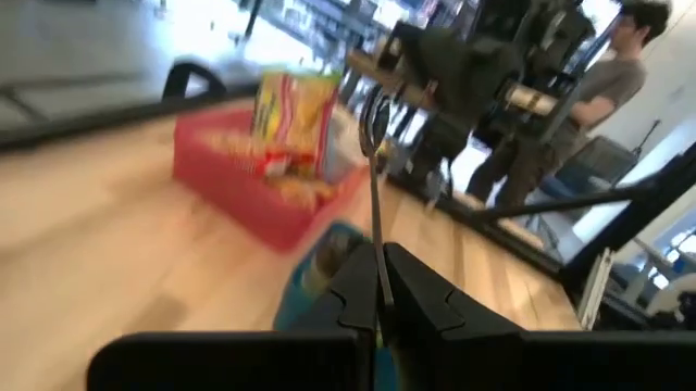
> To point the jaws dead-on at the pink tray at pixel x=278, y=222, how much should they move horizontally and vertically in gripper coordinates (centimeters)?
To line the gripper up with the pink tray at pixel x=278, y=222 in its own frame, it should move 8.4 cm left and 9.0 cm down.
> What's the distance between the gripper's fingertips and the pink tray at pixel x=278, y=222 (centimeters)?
From the end effector fingertips to the pink tray at pixel x=278, y=222 it is 26.5 cm.
